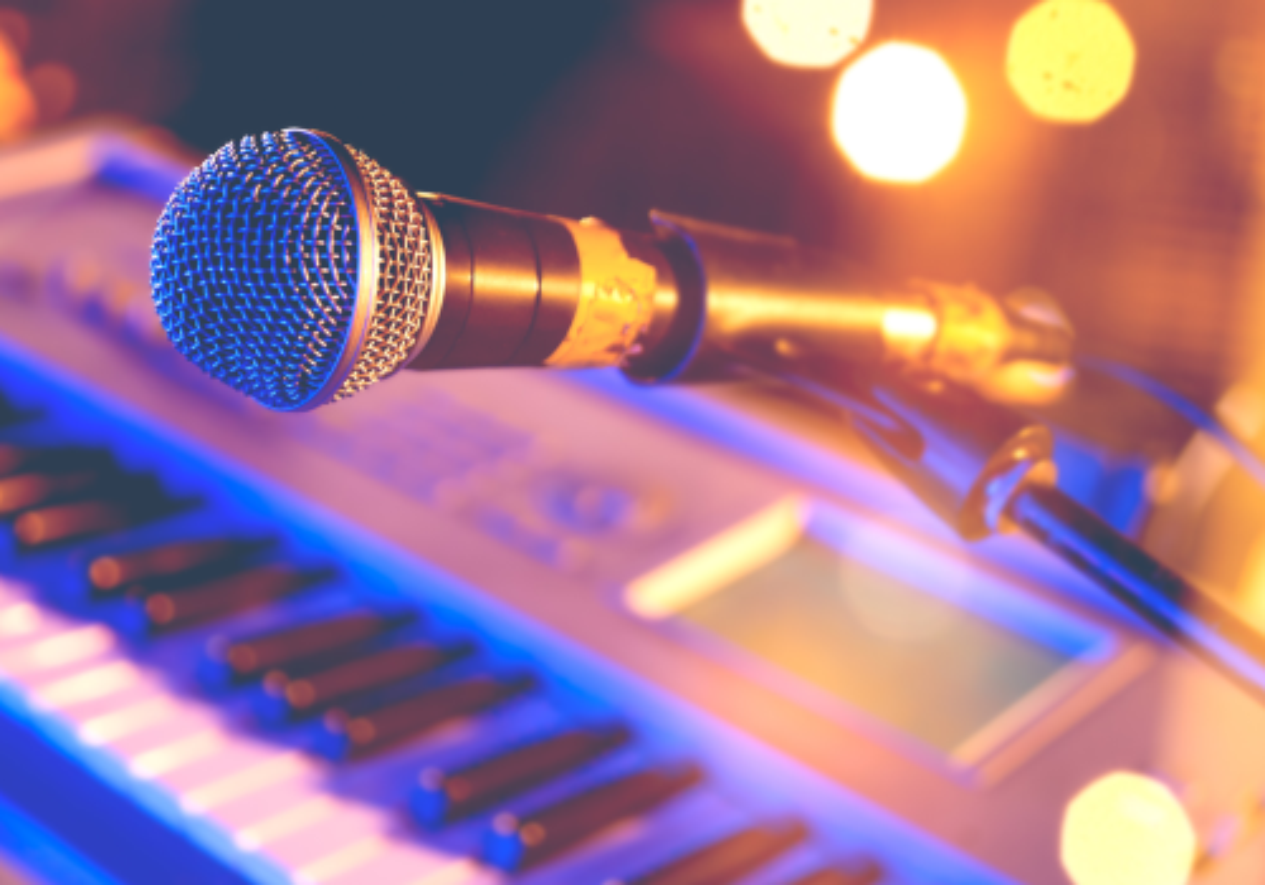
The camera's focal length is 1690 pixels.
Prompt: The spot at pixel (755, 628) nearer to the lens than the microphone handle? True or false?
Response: False.

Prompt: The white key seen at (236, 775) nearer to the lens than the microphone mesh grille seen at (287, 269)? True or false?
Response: False.

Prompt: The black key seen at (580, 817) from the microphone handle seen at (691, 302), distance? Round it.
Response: 18 cm.

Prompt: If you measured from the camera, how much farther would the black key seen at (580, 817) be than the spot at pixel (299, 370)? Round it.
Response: 15 cm.

